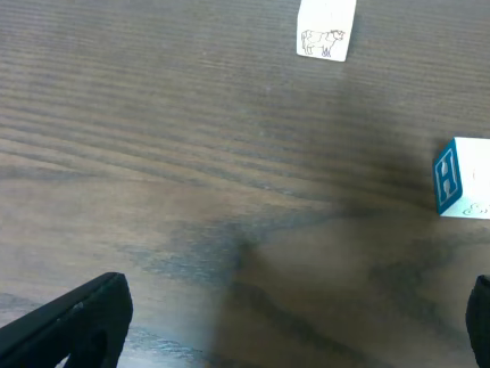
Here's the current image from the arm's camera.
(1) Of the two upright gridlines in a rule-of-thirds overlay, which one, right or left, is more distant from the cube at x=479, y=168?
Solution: Left
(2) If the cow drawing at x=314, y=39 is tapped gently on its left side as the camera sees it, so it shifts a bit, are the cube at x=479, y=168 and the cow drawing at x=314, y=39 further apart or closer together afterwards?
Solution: Closer together
